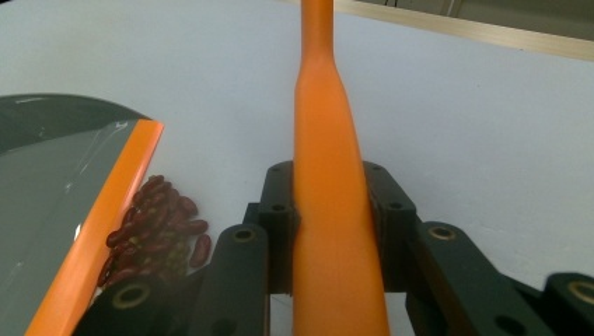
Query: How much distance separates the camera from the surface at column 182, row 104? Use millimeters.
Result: ~236 millimeters.
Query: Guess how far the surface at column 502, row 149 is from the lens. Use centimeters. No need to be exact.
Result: ~20 centimeters.
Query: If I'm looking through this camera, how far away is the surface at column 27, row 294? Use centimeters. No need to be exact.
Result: ~14 centimeters.
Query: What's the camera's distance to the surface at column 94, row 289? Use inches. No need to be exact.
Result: ~5 inches.
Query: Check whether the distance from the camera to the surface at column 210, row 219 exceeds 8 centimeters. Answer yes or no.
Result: Yes.
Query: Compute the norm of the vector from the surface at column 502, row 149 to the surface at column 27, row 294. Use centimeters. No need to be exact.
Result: ~27 centimeters.
